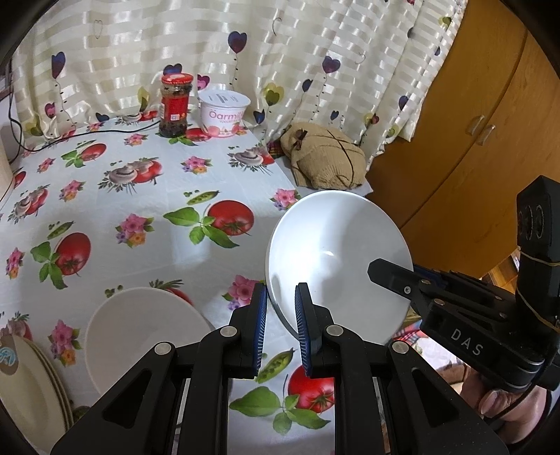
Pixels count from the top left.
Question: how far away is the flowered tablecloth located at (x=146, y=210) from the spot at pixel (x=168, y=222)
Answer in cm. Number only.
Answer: 4

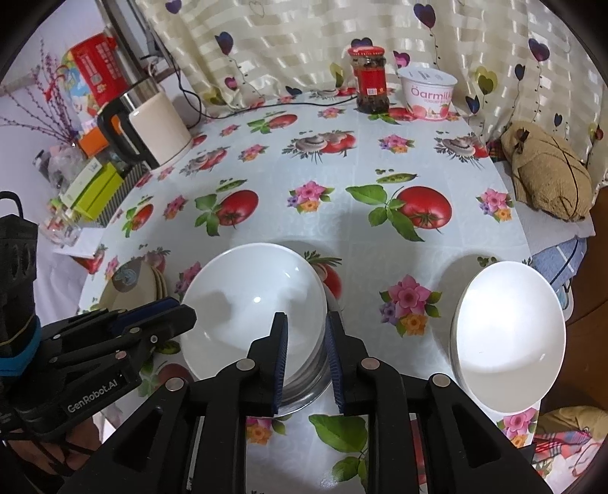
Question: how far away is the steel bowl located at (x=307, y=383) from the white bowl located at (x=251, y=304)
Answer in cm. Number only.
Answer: 7

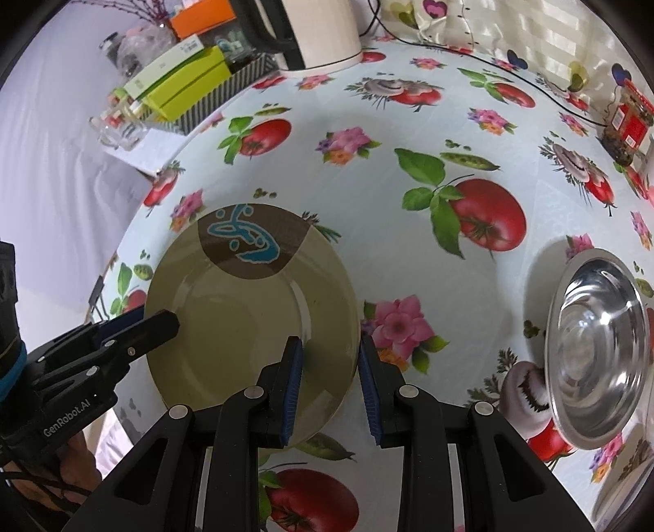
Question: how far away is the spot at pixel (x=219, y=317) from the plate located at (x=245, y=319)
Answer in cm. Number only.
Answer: 2

